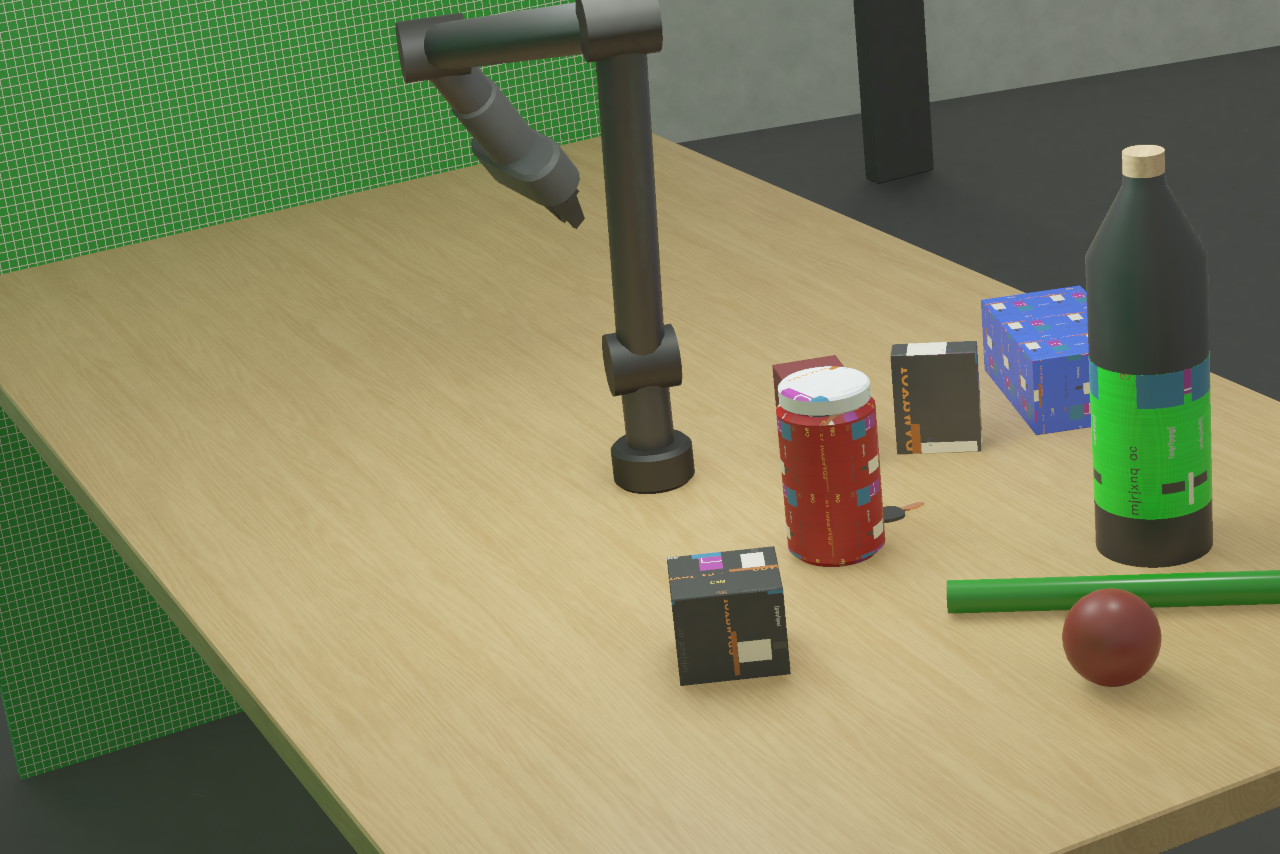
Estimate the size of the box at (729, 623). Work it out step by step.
Real span ~ 9.4 cm
Opposite edges: (722, 552), (736, 679)
Span in pixels = sqrt((736 - 722)**2 + (679 - 552)**2) = 128 px
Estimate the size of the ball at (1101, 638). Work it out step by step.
Real span ~ 6.5 cm
Opposite edges: (1062, 638), (1160, 638)
Span in pixels = 1160 - 1062 = 98 px
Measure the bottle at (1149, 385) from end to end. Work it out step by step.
Real span ~ 31.8 cm
Opposite edges: (1143, 145), (1154, 567)
Span in pixels = sqrt((1154 - 1143)**2 + (567 - 145)**2) = 422 px
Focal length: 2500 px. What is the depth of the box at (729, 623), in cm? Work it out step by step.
Depth = focal length * real span / span in pixels = 2500 * 9.4 / 128 = 183.6 cm
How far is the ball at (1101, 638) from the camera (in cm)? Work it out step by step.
Depth = focal length * real span / span in pixels = 2500 * 6.5 / 98 = 165.8 cm
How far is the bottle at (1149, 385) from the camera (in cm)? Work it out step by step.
Depth = focal length * real span / span in pixels = 2500 * 31.8 / 422 = 188.4 cm
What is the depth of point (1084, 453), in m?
2.083
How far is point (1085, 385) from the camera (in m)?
2.118
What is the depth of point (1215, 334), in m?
4.063
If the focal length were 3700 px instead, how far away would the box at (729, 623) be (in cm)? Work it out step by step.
Depth = focal length * real span / span in pixels = 3700 * 9.4 / 128 = 271.7 cm
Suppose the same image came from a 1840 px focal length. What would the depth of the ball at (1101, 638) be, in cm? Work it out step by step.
Depth = focal length * real span / span in pixels = 1840 * 6.5 / 98 = 122.0 cm
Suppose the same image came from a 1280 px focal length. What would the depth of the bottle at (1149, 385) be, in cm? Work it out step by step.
Depth = focal length * real span / span in pixels = 1280 * 31.8 / 422 = 96.5 cm
